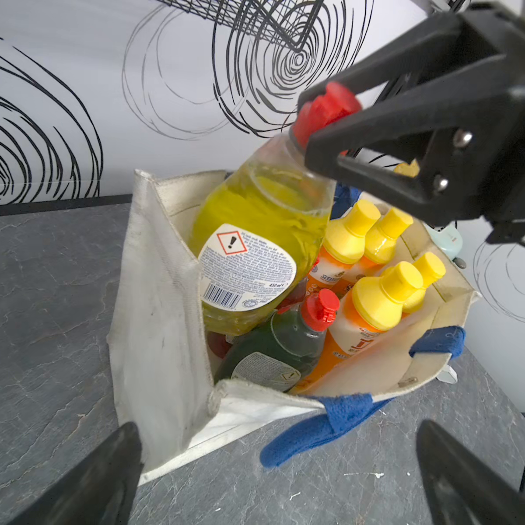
How far does the hand need to go straight ahead to be even with the yellow dish soap bottle at 261,236 (inches)? Answer: 4
From what the wrist cam shows, up or down to be dead-on the yellow dish soap bottle at 261,236? Answer: up
